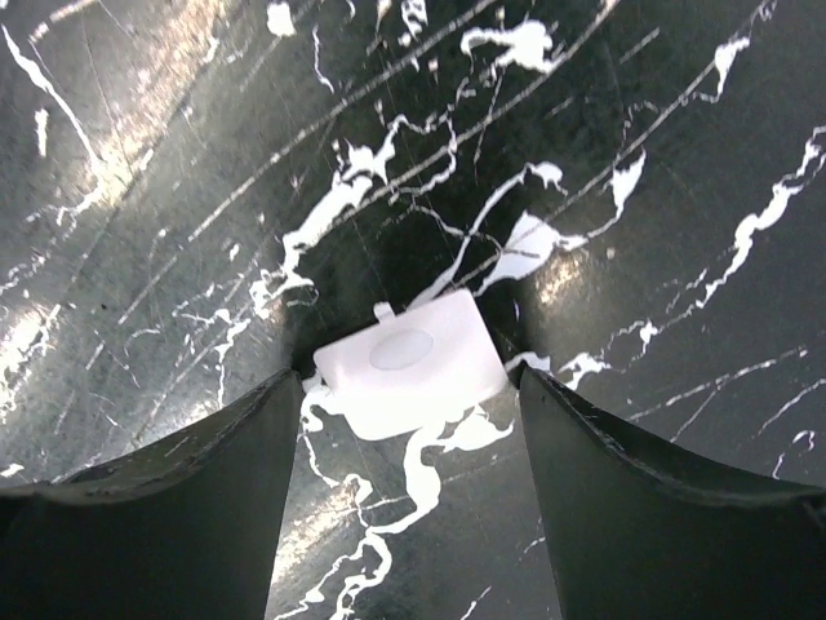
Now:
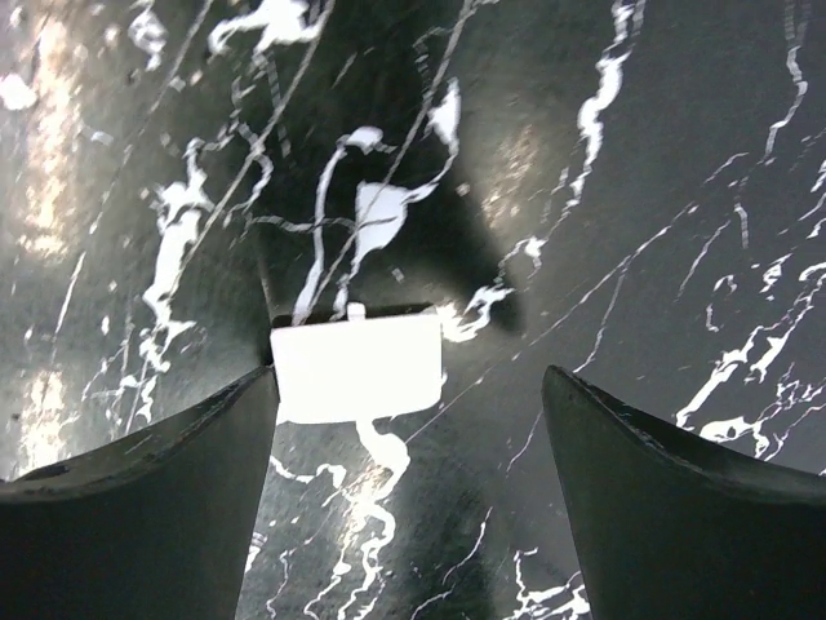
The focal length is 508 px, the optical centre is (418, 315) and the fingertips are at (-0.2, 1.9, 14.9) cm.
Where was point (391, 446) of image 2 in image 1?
[427, 480]
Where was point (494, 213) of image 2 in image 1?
[627, 286]
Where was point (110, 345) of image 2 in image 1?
[227, 273]
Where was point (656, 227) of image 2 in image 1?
[762, 357]
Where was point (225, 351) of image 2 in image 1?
[324, 321]
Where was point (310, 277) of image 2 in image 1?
[438, 280]
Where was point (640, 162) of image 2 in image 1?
[773, 290]
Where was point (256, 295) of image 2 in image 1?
[381, 278]
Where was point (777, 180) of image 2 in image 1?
out of view
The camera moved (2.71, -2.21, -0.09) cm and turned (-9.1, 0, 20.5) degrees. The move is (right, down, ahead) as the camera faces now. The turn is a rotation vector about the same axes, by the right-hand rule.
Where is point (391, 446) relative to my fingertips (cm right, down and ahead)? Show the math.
Match in image 1: (427, 480)
Lens distortion: small
Without the rotation = (427, 480) rotated by (9.1, 0, -20.5) degrees = (468, 383)
Shift in x = 468 - 391 = 77 px
Pixels from centre = 468 - 418 = 50 px
Depth = (focal length · move right - pixels from centre · move ahead) / shift = (508 · 2.71 - 50 · (-0.09)) / 77 = (1376.68 - (-4.5)) / 77 = 1381.18 / 77 = 17.9 cm
Right of the camera = (x - centre x) · depth / focal length = (391 - 418) · 17.9 / 508 = -1.0 cm
Down from the camera = (y - centre y) · depth / focal length = (446 - 315) · 17.9 / 508 = 4.6 cm
From the fingertips = (right, down, depth) - fingertips = (-1.0, 4.6, 17.9) - (-0.2, 1.9, 14.9) = (-0.8, 2.7, 3.0) cm
Would closing now pinch that exact spot? no
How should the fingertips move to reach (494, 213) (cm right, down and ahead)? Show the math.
Match in image 1: (627, 286)
Lens distortion: small
Without the rotation = (627, 286) rotated by (9.1, 0, -20.5) degrees = (595, 131)
Shift in x = 595 - 494 = 101 px
Pixels from centre = 595 - 418 = 177 px
Depth = (focal length · move right - pixels from centre · move ahead) / shift = (508 · 2.71 - 177 · (-0.09)) / 101 = (1376.68 - (-15.93)) / 101 = 1392.61 / 101 = 13.8 cm
Right of the camera = (x - centre x) · depth / focal length = (494 - 418) · 13.8 / 508 = 2.1 cm
Down from the camera = (y - centre y) · depth / focal length = (213 - 315) · 13.8 / 508 = -2.8 cm
From the fingertips = (right, down, depth) - fingertips = (2.1, -2.8, 13.8) - (-0.2, 1.9, 14.9) = (2.3, -4.7, -1.1) cm
Would closing now pinch that exact spot? no
